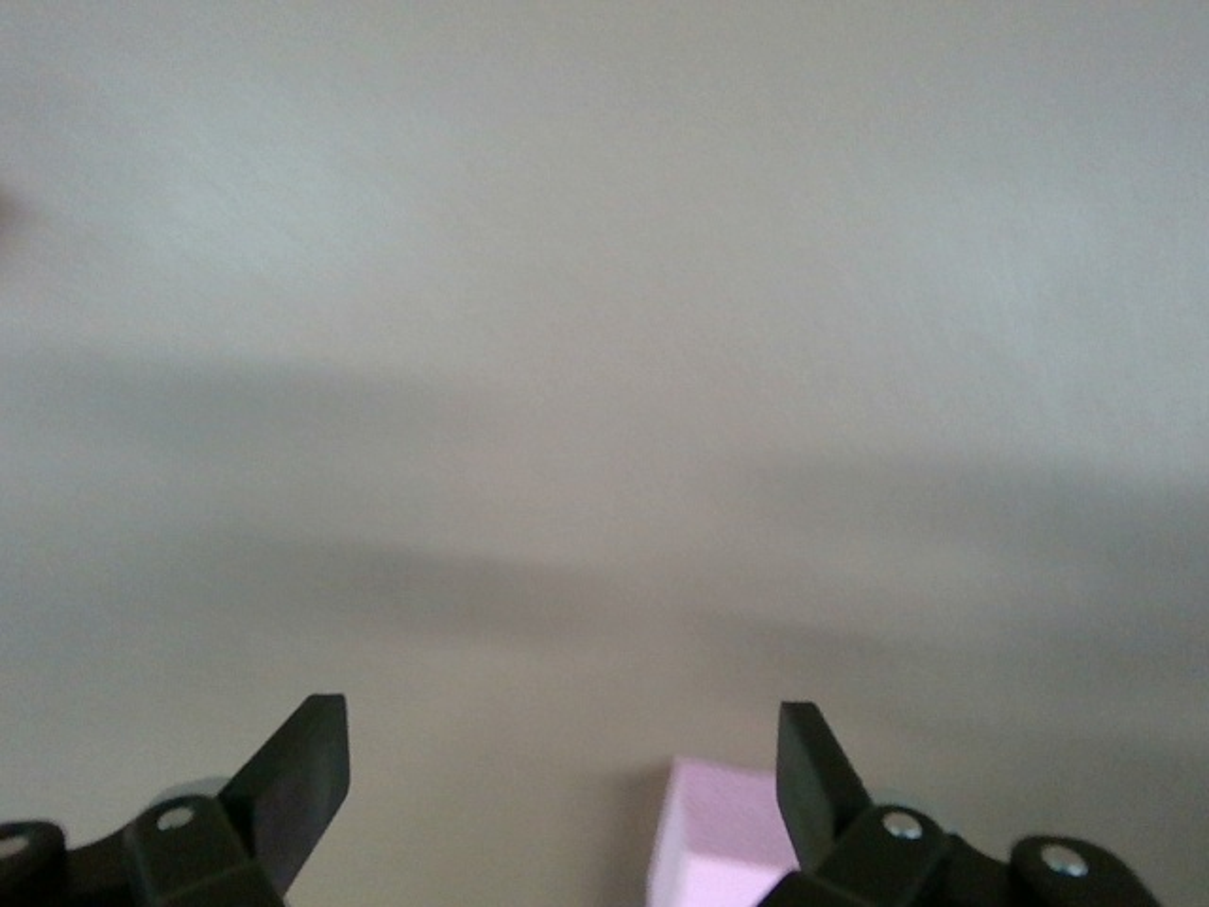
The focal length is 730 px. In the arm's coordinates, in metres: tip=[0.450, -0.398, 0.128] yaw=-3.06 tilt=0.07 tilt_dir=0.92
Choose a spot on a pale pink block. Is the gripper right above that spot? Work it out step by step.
Pale pink block: at (724, 851)
Going straight down, the gripper lands at: (601, 566)
Error right in the picture: about 0.046 m
Error up in the picture: about -0.090 m
Picture right, in the arm's axes = (cos(yaw), sin(yaw)) = (cos(-3.06), sin(-3.06)) = (-0.997, -0.082)
Picture up, in the arm's axes = (-sin(yaw), cos(yaw)) = (0.082, -0.997)
Move = error right * picture right + error up * picture up = 0.046 * (-0.997, -0.082) + (-0.090) * (0.082, -0.997) = (-0.053, 0.086) m
Target = tip + move = (0.450, -0.398) + (-0.053, 0.086) = (0.397, -0.312) m
Length of the move = sqrt((-0.053)^2 + 0.086^2) = 0.101 m
Lined up (within 0.02 m)? 0.101 >= 0.02, so no
